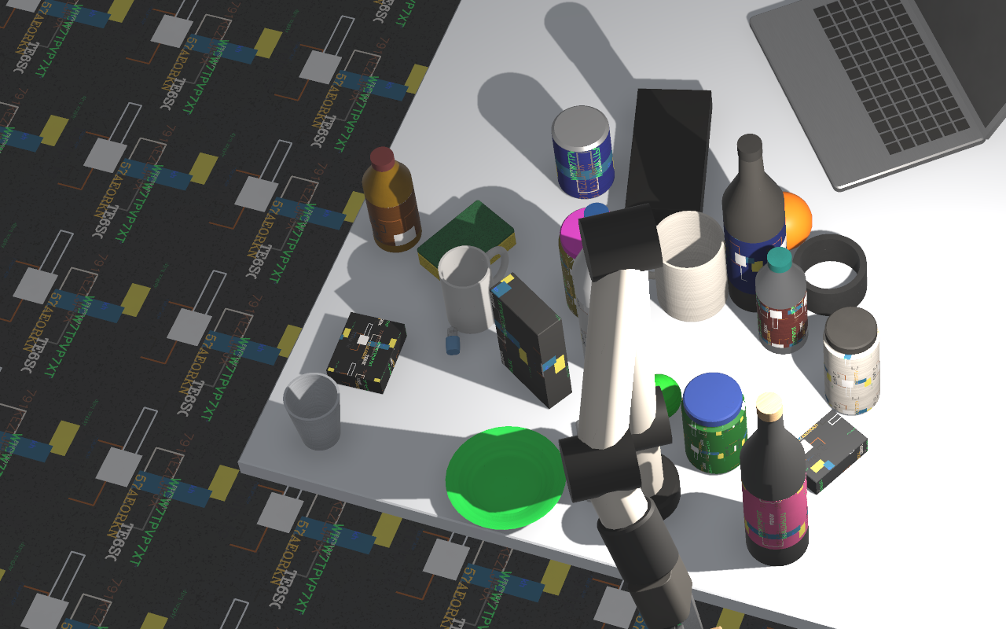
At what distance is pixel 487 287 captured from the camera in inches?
170.41

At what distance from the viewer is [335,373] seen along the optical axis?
434.4 cm

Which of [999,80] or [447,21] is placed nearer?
[999,80]

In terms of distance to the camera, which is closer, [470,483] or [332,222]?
[470,483]

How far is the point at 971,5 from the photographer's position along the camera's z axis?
4.503 metres

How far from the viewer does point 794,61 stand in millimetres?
4569

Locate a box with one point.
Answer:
(530, 340)

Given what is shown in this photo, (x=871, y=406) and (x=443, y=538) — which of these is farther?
(x=443, y=538)

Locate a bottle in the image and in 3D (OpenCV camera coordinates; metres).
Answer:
(774,487), at (0.313, 0.200, 4.007)

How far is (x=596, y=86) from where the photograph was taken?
4593 millimetres

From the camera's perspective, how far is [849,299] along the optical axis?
4331 mm

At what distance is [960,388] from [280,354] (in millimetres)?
1440

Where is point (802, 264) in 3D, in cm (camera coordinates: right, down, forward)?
(37.7, -6.3, 437.1)

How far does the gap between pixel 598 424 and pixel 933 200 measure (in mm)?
903

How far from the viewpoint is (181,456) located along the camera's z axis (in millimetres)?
5300

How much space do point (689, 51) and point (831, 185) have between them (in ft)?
0.965

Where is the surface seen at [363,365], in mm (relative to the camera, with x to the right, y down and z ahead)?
(-174, 63, 4342)

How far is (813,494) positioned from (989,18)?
0.702m

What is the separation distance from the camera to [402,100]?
18.538 ft
